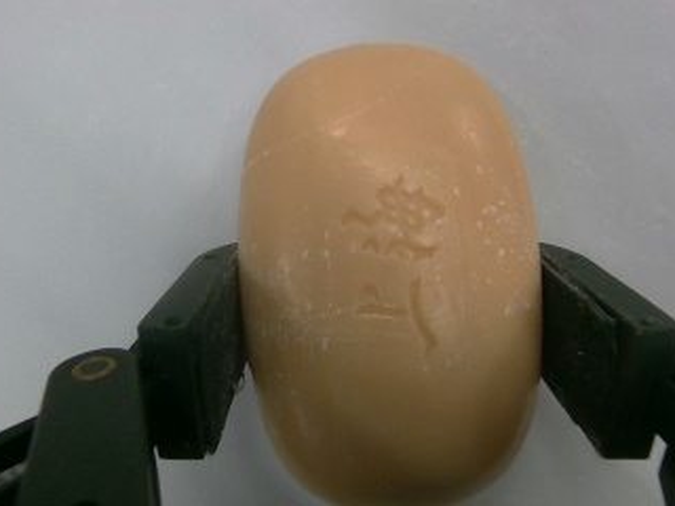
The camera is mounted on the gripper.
Distance between the spot at pixel (x=262, y=485) and the spot at pixel (x=420, y=176) please
Answer in cm. Tell me briefly. 7.9 cm
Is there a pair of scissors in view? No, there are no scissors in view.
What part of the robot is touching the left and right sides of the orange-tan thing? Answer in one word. Gripper
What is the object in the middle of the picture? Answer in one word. Soap
For the log: distance between the soap at (x=389, y=275) and the spot at pixel (x=511, y=64)? Answer in cm. Tell me briefly. It comes to 6.7 cm.
